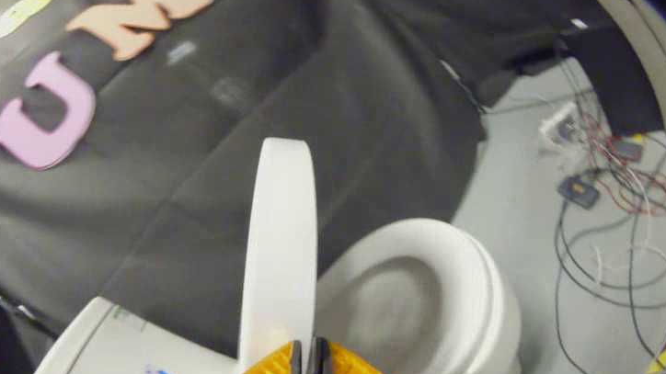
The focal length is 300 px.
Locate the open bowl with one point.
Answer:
[394, 318]

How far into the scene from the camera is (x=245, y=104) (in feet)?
2.391

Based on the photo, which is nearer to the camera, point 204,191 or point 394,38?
point 204,191

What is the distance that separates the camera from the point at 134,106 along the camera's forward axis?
58.9cm

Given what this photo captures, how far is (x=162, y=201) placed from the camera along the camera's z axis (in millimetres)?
621

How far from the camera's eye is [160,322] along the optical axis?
571 millimetres

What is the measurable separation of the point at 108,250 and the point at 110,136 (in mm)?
310

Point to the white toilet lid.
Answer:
[279, 253]

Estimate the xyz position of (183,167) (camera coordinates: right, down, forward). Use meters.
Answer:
(-0.349, -0.062, 0.650)

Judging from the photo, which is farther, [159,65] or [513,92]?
[513,92]

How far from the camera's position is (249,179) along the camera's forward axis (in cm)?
72.7

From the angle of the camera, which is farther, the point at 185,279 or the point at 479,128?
the point at 479,128

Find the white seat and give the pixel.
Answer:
(495,300)

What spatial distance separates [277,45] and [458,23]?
71.7 centimetres

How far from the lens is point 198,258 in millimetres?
647

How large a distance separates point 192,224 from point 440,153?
833 mm

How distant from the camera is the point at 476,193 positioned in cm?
92.8

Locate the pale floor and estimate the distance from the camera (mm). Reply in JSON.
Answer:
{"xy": [523, 199], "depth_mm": 733}

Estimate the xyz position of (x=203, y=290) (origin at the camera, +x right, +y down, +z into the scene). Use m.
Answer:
(-0.313, 0.282, 0.641)

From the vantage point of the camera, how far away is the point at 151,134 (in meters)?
0.614

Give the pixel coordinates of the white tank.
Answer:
(109, 373)

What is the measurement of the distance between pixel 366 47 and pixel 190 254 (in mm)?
905
